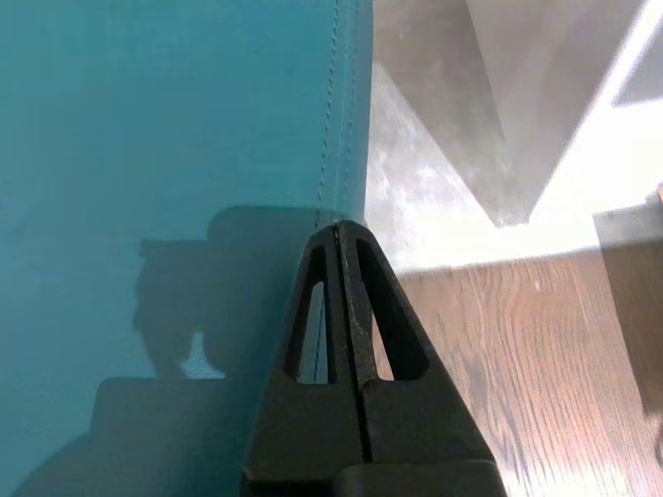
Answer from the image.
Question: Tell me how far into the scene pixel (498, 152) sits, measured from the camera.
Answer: 32.2 inches

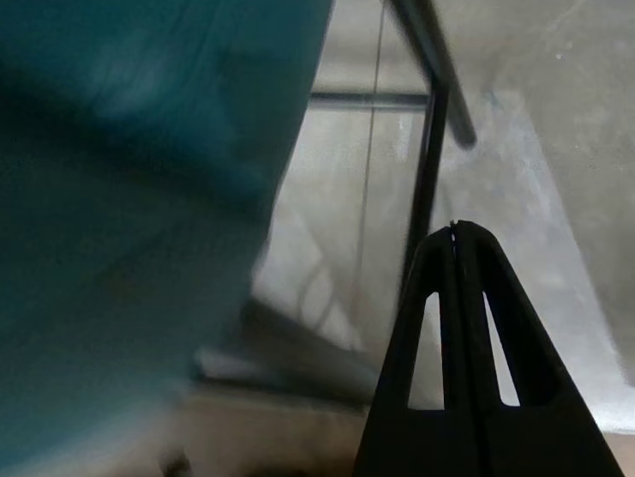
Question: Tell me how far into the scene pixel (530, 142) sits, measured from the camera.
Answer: 27.6 inches

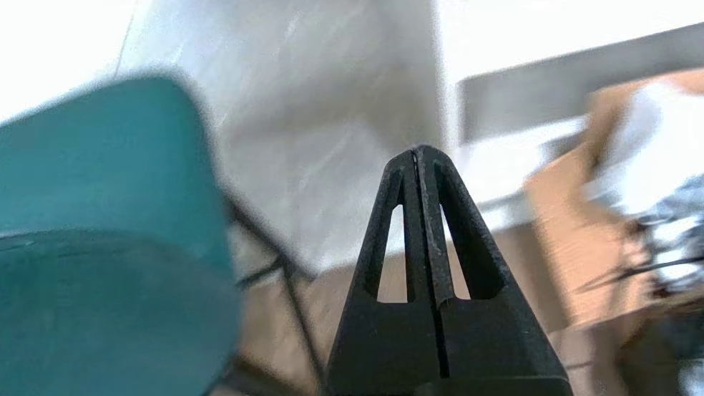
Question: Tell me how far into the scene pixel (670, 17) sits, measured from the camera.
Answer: 24.8 inches

